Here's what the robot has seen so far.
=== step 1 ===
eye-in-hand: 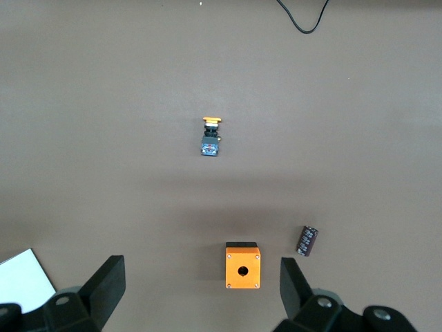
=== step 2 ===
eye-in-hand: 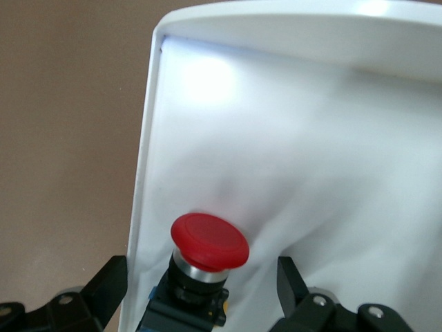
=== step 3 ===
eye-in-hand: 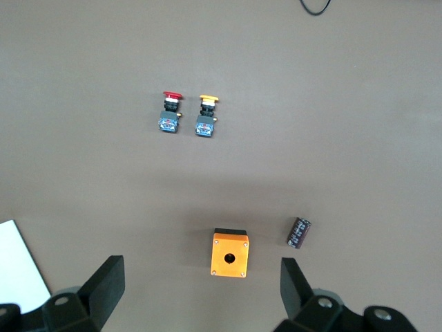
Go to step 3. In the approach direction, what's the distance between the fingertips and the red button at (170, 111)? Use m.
0.40 m
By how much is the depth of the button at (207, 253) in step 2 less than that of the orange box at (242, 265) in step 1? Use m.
0.44 m
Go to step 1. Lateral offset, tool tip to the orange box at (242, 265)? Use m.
right by 0.06 m
